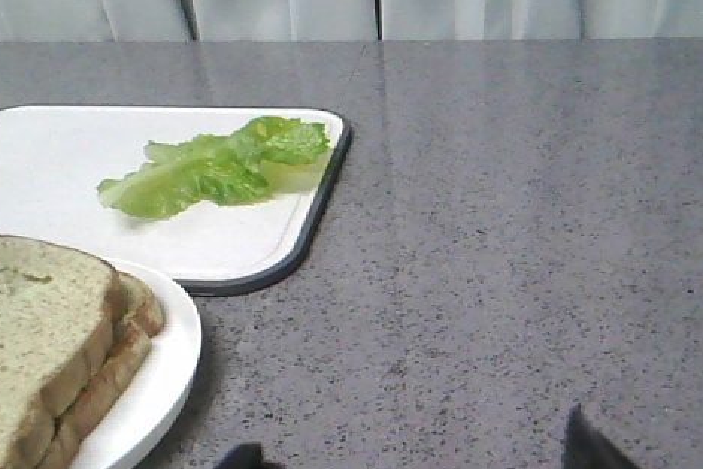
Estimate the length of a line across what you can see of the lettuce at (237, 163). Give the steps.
Real span ~ 14.9 cm
Opposite edges: (98, 196), (327, 143)
Span in the image = sqrt((327 - 98)**2 + (196 - 143)**2) = 235 px
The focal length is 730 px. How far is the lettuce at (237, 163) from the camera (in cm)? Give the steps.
Depth = focal length * real span / span in the image = 730 * 14.9 / 235 = 46.3 cm
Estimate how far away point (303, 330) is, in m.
0.38
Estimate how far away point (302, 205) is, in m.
0.47
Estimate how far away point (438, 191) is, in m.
0.49
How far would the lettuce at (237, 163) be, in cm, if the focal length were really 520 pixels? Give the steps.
Depth = focal length * real span / span in the image = 520 * 14.9 / 235 = 33.0 cm
